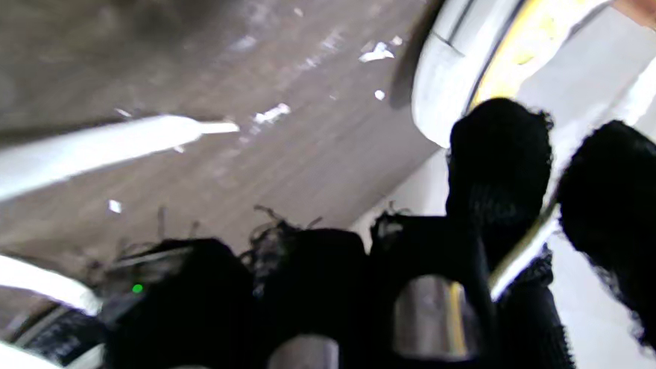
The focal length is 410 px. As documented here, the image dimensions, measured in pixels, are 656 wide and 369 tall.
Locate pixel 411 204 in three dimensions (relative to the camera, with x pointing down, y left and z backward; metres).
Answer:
(0.024, -0.099, -0.475)

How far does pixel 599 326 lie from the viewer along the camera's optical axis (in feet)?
1.363

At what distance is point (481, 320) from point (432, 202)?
42.3cm

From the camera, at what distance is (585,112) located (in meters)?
0.494

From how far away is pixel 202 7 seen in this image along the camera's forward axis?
0.097m

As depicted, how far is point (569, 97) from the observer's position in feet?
1.647

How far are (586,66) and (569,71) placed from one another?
2.6cm

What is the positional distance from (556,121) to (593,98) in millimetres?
62

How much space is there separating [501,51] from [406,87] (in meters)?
0.078

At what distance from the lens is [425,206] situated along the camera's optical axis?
0.472 meters

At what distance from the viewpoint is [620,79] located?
0.504 meters

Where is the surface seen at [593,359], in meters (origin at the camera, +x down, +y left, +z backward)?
(0.185, -0.280, -0.406)

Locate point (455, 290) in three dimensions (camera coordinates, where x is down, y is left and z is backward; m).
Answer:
(0.017, -0.020, -0.062)

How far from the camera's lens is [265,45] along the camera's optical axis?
0.123m

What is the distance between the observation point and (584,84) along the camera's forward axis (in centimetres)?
50.4

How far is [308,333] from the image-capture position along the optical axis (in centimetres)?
6.4
